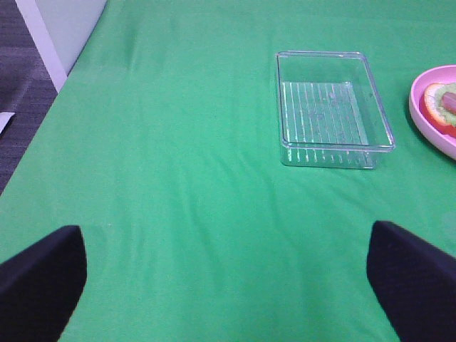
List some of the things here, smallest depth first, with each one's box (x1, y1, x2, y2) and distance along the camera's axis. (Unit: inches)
- sandwich: [420, 83, 456, 138]; 19.5 in
- pink plate: [409, 65, 456, 160]; 21.5 in

